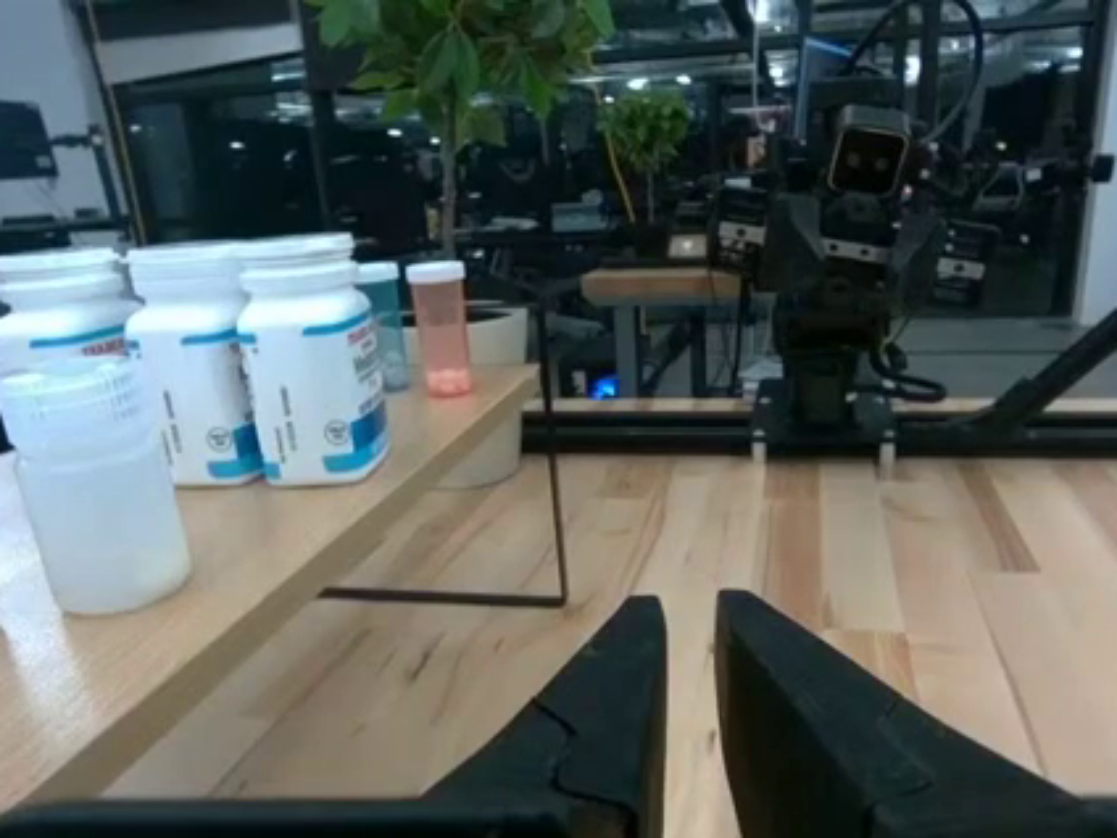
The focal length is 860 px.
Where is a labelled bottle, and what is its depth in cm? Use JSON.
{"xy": [180, 333], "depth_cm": 28.4}
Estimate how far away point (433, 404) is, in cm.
40.1
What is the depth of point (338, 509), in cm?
27.9
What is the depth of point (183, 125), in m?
4.016
